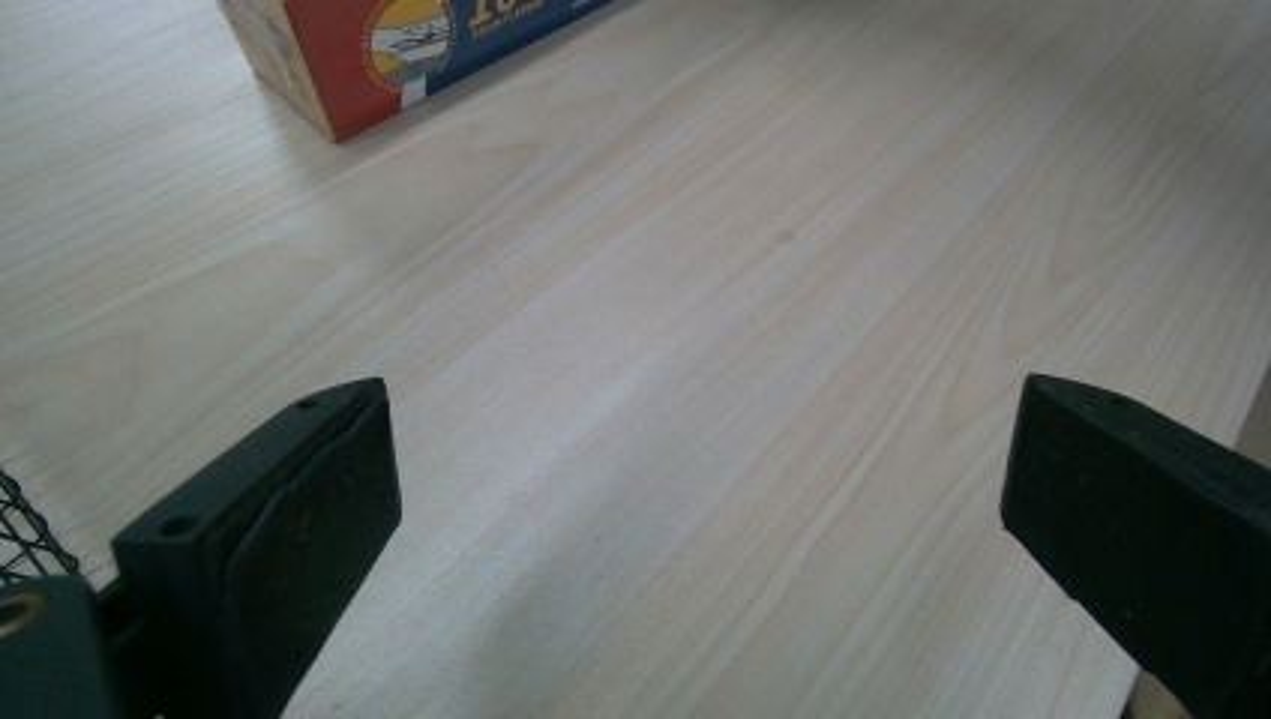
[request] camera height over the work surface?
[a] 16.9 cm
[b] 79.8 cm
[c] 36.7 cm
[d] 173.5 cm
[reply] [a]
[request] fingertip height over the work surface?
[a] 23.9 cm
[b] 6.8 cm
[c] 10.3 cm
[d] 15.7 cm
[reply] [b]
